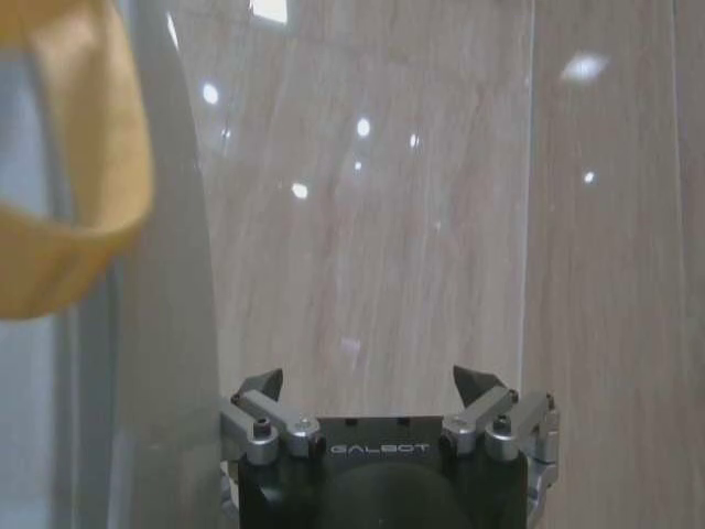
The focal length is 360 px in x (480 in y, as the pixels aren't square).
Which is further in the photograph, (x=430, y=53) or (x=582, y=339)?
(x=430, y=53)

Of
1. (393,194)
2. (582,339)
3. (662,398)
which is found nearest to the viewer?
(662,398)

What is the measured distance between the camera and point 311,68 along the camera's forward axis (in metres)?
0.550

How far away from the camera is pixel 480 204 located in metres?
0.497

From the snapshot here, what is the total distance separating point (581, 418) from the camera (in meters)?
0.392

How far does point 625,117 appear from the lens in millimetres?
380

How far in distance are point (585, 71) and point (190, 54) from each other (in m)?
0.564

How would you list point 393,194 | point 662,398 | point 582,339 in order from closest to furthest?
point 662,398, point 582,339, point 393,194

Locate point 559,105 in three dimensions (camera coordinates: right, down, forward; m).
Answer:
(0.294, -0.183, 0.523)

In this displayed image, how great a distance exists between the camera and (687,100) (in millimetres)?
307

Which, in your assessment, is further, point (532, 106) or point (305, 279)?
point (532, 106)

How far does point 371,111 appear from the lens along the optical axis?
0.533 m

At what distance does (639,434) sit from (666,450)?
0.090ft

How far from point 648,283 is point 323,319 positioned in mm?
332

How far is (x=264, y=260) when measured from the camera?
467mm

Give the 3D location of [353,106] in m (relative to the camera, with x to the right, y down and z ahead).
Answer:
(-0.007, -0.185, 0.535)

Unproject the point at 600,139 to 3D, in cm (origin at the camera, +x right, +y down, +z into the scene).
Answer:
(28.3, -11.6, 41.7)

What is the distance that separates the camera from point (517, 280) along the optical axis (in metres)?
0.470

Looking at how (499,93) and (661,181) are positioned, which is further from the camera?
(499,93)

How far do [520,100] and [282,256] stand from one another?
39.5 cm

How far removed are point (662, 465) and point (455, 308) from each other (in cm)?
22.4

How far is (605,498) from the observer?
1.120 ft

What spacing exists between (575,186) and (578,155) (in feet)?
0.102
